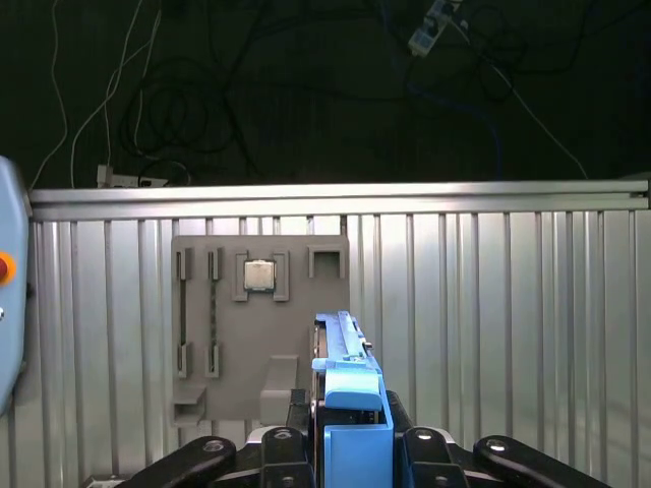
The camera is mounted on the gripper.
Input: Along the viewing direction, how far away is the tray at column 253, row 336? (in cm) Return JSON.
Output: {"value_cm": 46.7}
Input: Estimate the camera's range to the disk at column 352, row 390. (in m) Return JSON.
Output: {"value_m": 0.126}
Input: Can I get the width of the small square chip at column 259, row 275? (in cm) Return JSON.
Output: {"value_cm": 3.4}
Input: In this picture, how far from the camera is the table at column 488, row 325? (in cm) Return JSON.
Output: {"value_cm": 48.5}
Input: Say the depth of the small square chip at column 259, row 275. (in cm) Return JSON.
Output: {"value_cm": 45.5}
